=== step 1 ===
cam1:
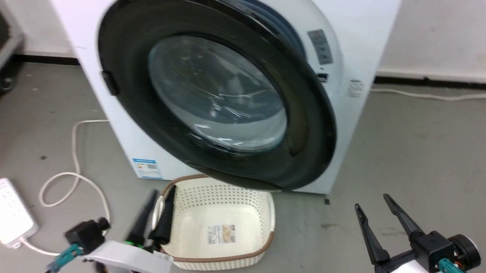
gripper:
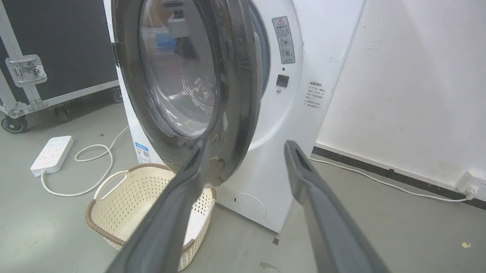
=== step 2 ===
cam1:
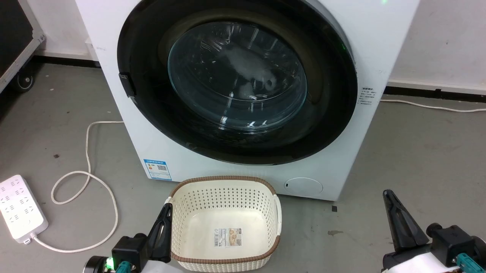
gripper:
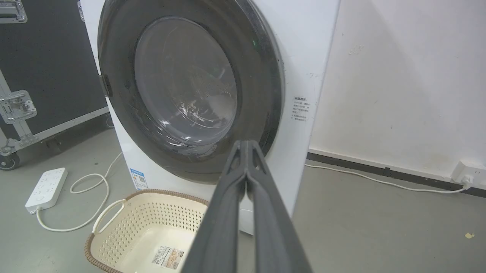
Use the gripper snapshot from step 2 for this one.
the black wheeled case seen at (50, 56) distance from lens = 85cm.
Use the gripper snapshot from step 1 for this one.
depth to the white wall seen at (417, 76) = 65cm.
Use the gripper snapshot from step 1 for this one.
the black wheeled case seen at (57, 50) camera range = 85cm.
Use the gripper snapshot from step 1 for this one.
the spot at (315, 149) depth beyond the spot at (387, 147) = 15cm.
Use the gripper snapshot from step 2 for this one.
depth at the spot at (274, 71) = 30cm.
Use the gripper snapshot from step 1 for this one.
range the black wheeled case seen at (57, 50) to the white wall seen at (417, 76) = 157cm.
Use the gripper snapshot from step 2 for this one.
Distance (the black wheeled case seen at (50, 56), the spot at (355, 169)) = 159cm.
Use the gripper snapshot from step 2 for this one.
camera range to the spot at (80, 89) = 101cm.
